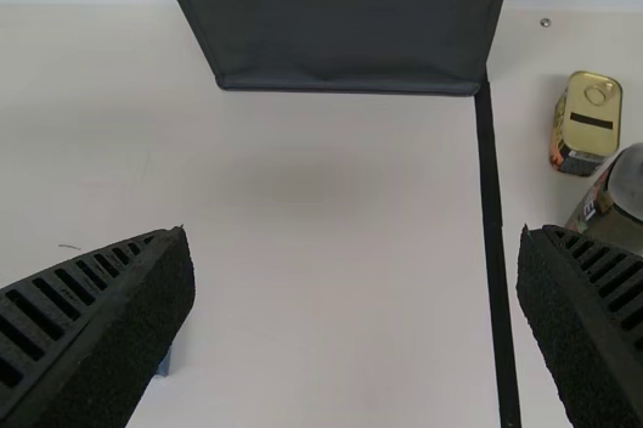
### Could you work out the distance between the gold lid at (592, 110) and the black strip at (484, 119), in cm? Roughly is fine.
Around 11 centimetres.

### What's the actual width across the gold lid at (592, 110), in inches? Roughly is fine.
Around 2 inches.

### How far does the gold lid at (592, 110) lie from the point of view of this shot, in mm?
Around 482 millimetres.

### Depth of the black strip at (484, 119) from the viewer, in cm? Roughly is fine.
Around 53 centimetres.

